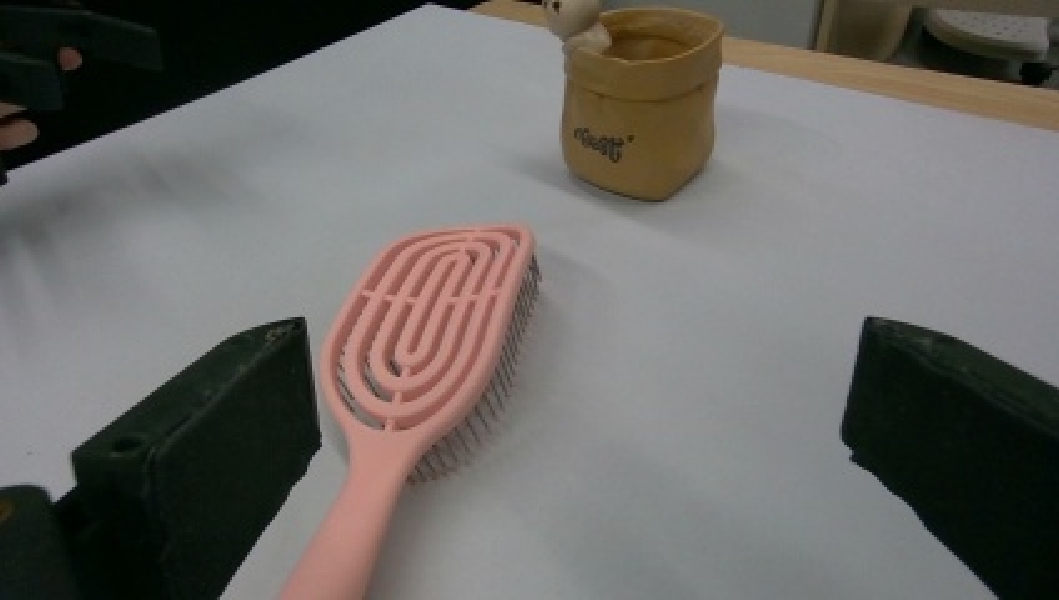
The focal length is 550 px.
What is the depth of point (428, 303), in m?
0.214
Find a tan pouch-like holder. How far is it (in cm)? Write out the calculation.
Position in the image: (640, 101)
Edge pixels: (565, 95), (711, 109)
Apparent size = √((711 − 565)² + (109 − 95)²) = 147 px
Actual size ≈ 7.5 cm
Depth = focal length × actual size / apparent size = 550 × 7.5 / 147 = 28.1 cm
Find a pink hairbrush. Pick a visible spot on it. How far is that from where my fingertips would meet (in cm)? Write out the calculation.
Where the fingertips would meet: pixel (571, 331), depth ≈ 11.2 cm
Pink hairbrush: pixel (418, 363), depth ≈ 19.4 cm
Ahead = object depth − fingertip depth = 19.4 − 11.2 = 8.2 cm
Right of the fingertips ≈ -4.8 cm
Down from the fingertips ≈ 1.6 cm
Total distance = √(ahead² + right² + down²) = √(8.2² + (-4.8)² + 1.6²) = 9.6 cm
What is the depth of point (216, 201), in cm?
36.9
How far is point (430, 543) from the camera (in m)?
0.178
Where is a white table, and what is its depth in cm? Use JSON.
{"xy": [750, 376], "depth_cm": 20.5}
